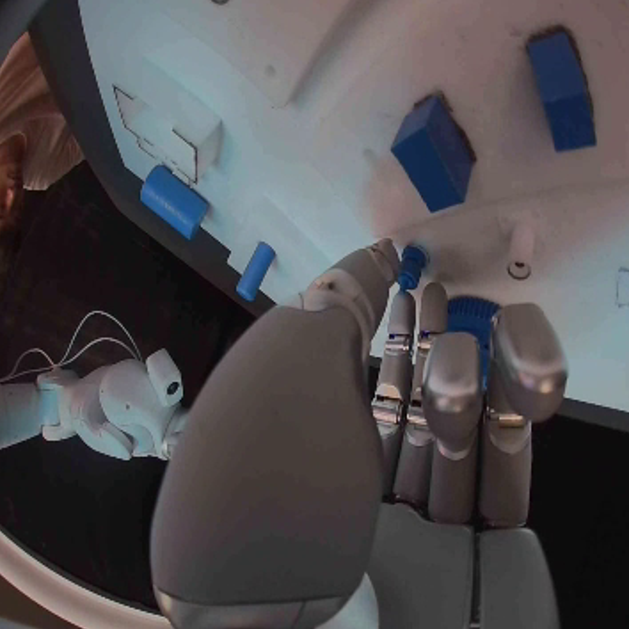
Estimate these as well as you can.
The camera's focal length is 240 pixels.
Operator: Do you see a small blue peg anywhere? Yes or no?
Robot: Yes.
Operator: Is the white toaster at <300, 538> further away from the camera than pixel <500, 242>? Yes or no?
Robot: No white toaster in view.
